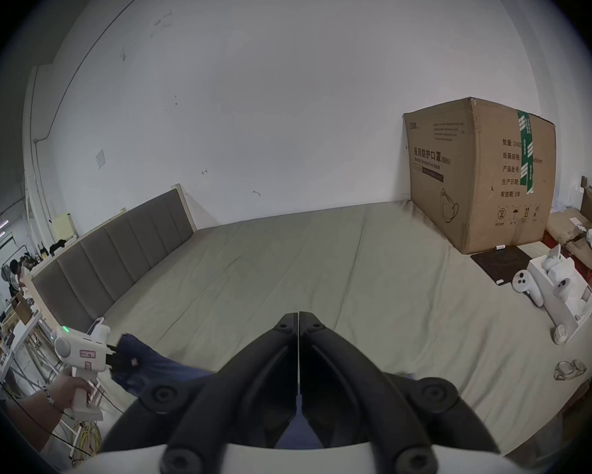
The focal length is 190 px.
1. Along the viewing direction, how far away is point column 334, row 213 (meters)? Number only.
1.047
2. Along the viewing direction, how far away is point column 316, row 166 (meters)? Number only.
1.049
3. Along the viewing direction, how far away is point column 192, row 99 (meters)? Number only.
0.937
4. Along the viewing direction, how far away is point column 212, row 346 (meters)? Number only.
0.412
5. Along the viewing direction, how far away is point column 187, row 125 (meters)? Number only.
1.027
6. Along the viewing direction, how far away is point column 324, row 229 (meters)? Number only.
0.882
